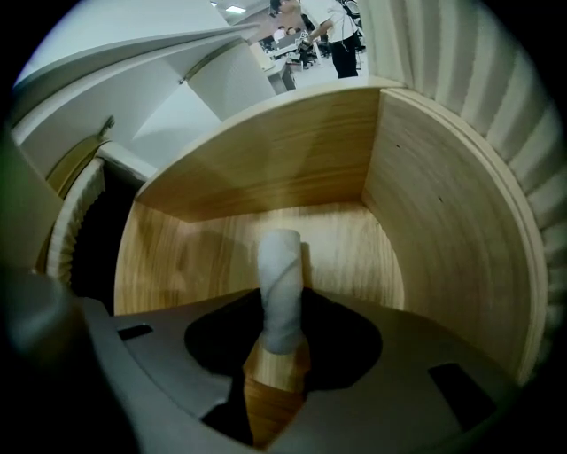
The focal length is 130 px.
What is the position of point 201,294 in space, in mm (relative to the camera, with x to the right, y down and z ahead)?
(-108, 93, 151)

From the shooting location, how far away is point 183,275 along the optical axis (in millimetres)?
171

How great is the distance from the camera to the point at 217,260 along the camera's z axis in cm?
15.6

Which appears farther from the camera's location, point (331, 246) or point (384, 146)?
point (331, 246)

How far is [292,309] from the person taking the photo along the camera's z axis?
9.0cm

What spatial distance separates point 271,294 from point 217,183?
96mm

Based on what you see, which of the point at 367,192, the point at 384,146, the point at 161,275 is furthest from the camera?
the point at 161,275

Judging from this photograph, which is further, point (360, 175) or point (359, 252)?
point (359, 252)

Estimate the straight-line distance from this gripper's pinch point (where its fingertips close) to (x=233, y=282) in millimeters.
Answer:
60

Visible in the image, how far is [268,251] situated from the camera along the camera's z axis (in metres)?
0.10

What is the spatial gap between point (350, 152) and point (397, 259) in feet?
0.31

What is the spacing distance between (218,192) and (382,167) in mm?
128

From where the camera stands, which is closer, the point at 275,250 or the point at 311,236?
the point at 275,250

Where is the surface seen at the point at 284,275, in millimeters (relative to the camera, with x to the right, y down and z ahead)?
(1, 35, 89)

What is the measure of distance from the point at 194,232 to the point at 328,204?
0.637 feet

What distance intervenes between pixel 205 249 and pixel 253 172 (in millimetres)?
137

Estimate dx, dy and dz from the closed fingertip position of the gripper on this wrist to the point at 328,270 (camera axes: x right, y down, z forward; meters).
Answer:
(0.047, -0.014, 0.005)

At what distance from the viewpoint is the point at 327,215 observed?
0.12 metres

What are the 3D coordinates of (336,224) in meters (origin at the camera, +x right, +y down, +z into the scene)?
(0.050, 0.000, 0.120)

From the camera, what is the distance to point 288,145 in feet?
0.22

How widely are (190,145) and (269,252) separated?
9.1 centimetres

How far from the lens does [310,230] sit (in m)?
0.13

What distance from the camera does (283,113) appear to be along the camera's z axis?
0.05 m

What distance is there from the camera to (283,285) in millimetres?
88

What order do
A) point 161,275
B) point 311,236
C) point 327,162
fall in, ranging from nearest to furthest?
point 327,162
point 311,236
point 161,275

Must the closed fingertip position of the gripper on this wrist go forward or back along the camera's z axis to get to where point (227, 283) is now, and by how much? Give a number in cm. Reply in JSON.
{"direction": "forward", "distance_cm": 3.5}

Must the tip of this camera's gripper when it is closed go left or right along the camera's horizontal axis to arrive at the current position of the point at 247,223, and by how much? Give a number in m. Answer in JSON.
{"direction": "left", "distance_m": 0.034}
